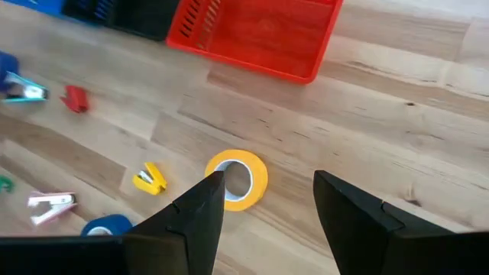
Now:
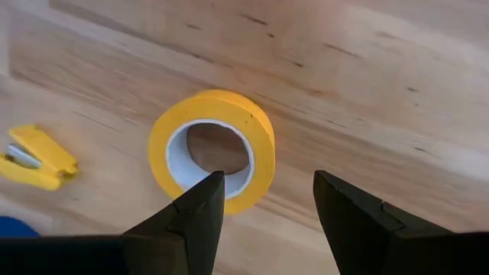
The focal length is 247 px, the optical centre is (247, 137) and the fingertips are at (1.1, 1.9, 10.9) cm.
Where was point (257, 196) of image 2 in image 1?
[251, 201]
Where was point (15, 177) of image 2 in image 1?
[140, 187]
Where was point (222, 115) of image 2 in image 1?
[241, 157]
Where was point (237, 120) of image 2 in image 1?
[246, 160]
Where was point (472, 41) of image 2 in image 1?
[362, 132]
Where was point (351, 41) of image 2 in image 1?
[303, 130]
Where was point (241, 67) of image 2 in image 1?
[254, 141]
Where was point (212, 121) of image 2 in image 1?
[235, 160]
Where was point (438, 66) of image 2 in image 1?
[347, 143]
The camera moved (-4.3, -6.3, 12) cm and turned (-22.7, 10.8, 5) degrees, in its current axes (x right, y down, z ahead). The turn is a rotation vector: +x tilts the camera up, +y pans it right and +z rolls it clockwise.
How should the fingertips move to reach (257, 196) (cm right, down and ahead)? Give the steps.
Match in image 1: (251, 201)
Lens distortion: small
Corrected for the turn = (251, 201) rotated by (22.7, -10.8, -5) degrees = (205, 103)
Parallax in y = 103 − 196 = -93 px
Pixels from centre = 103 − 137 = -34 px
Depth = (focal length × move down − pixels from centre × move ahead) / parallax = (247 × (-6.3) − (-34) × 12) / (-93) = (-1556.1 − (-408)) / (-93) = -1148.1 / (-93) = 12.3 cm
Right of the camera = (x − centre x) × depth / focal length = (257 − 247) × 12.3 / 247 = 0.5 cm
Down from the camera = (y − centre y) × depth / focal length = (196 − 137) × 12.3 / 247 = 2.9 cm
Offset = (right, down, depth) − fingertips = (0.5, 2.9, 12.3) − (1.1, 1.9, 10.9) = (-0.6, 1.0, 1.4) cm
Would the fingertips close on that exact spot? maybe
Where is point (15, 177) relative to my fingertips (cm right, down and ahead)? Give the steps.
Match in image 1: (140, 187)
Lens distortion: small
Corrected for the turn = (140, 187) rotated by (22.7, -10.8, -5) degrees = (81, 100)
Parallax in y = 100 − 177 = -77 px
Pixels from centre = 100 − 137 = -37 px
Depth = (focal length × move down − pixels from centre × move ahead) / parallax = (247 × (-6.3) − (-37) × 12) / (-77) = (-1556.1 − (-444)) / (-77) = -1112.1 / (-77) = 14.4 cm
Right of the camera ≈ -13.7 cm
Down from the camera ≈ 2.4 cm
Offset = (right, down, depth) − fingertips = (-13.7, 2.4, 14.4) − (1.1, 1.9, 10.9) = (-14.8, 0.5, 3.5) cm
Would the fingertips close on that exact spot? no
